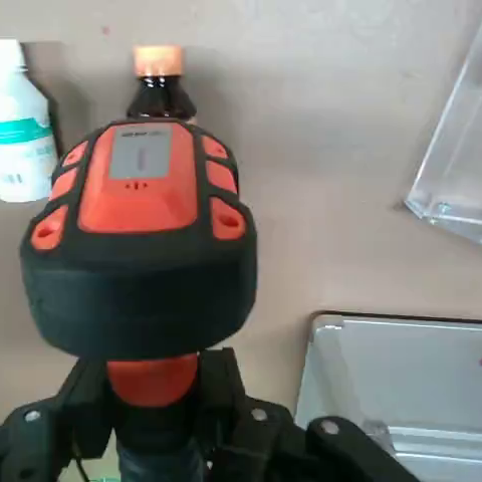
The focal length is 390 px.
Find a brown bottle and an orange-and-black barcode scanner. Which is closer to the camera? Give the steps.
Brown bottle: pixel (162, 97), depth ~ 23.0 cm
Orange-and-black barcode scanner: pixel (139, 250), depth ~ 7.8 cm
Comparison: 7.8 < 23.0
Answer: orange-and-black barcode scanner
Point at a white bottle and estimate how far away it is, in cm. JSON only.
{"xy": [10, 107], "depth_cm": 23.7}
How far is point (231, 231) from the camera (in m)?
0.084
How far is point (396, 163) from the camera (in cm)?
26.4
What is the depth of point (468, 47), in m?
0.229
